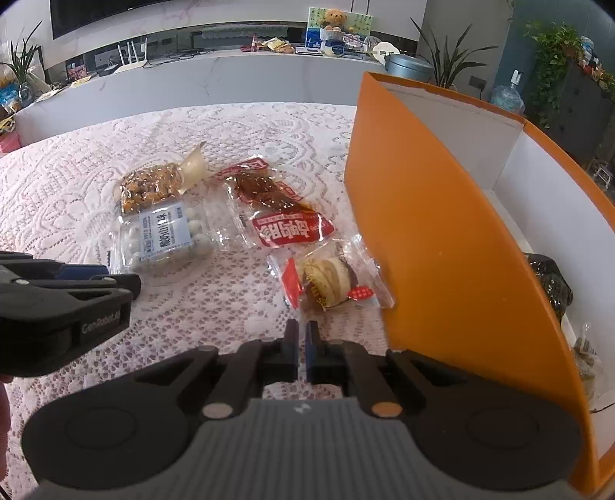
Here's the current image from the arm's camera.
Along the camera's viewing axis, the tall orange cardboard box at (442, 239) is 11.9 centimetres out.
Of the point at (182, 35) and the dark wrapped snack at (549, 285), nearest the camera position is the dark wrapped snack at (549, 285).
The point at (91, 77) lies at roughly 113.1 centimetres from the camera.
